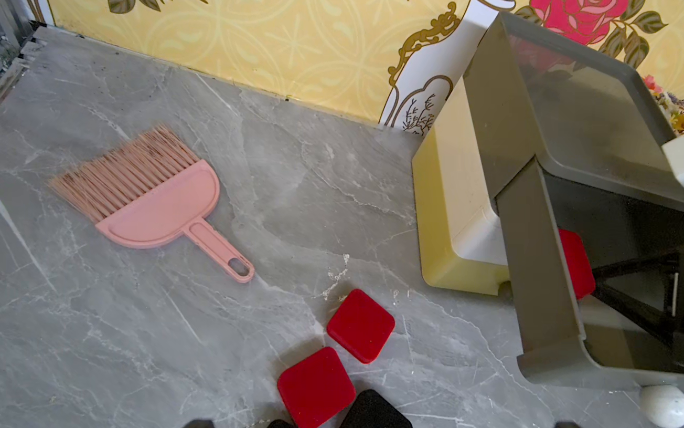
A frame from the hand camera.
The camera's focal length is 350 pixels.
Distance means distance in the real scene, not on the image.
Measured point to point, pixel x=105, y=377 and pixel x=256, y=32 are 39.5 cm apart.
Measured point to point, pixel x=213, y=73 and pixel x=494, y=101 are 38.7 cm apart.
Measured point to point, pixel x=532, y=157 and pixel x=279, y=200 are 27.7 cm apart.
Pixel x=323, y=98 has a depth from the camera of 55.0 cm.
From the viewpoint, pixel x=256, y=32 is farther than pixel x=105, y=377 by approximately 18.4 cm.
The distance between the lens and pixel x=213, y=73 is 52.7 cm.
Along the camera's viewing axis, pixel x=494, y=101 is 33.1 cm out.
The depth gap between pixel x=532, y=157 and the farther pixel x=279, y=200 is 16.3 cm.
